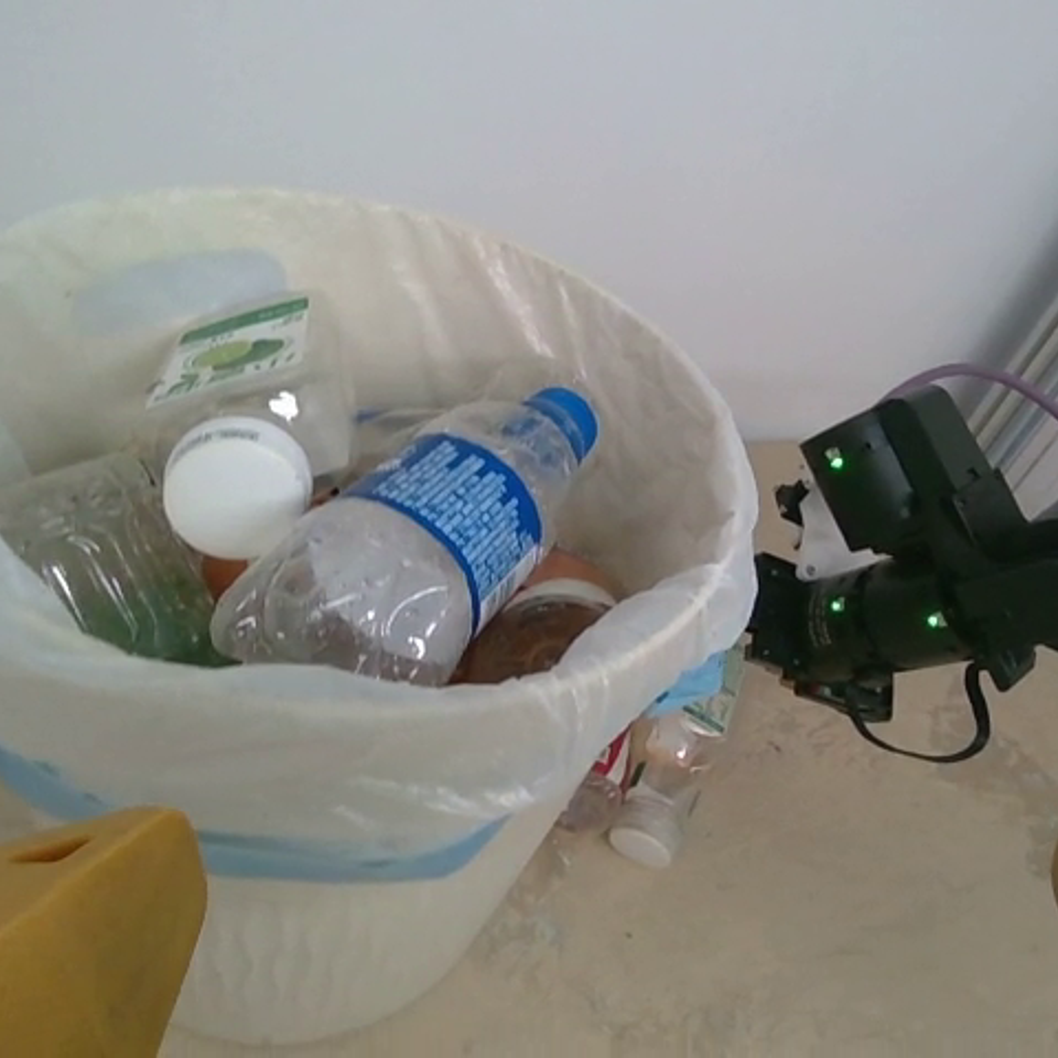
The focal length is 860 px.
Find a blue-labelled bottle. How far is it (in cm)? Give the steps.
Location: (406, 554)
Edge pixels: (359, 479), (495, 615)
Size in pixels = √((495 - 359)² + (615 - 479)²) = 192 px
Actual size ≈ 5.4 cm
Distance = focal length · actual size / size in pixels = 860 · 5.4 / 192 = 24.2 cm
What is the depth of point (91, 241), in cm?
30.4
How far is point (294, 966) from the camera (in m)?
0.306
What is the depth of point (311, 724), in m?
0.183
